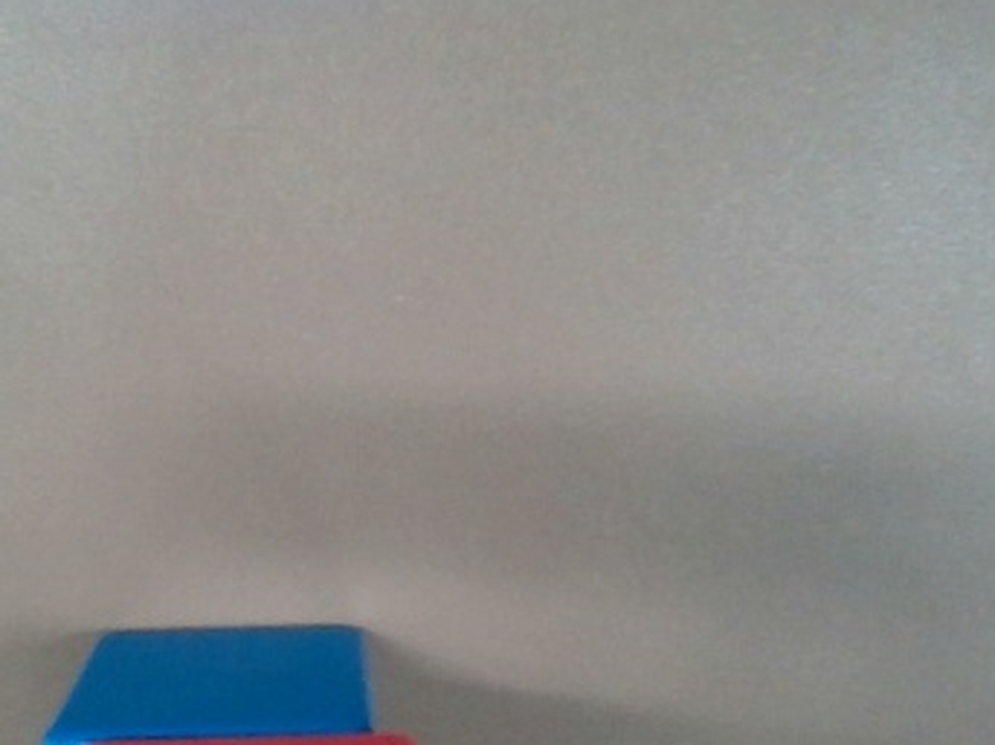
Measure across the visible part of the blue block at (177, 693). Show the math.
Actual size ≈ 5.3 cm
Endpoints: (56, 716), (367, 659)
Apparent size = √((367 − 56)² + (716 − 659)²) = 316 px
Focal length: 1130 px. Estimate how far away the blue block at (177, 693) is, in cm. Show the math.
Distance from the camera = focal length × actual size ÷ apparent size = 1130 × 5.3 ÷ 316 = 19.0 cm
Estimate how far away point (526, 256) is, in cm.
19.7
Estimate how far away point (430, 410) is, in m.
0.202
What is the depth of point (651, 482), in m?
0.205
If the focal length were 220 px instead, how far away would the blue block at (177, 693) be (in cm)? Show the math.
Distance from the camera = focal length × actual size ÷ apparent size = 220 × 5.3 ÷ 316 = 3.7 cm
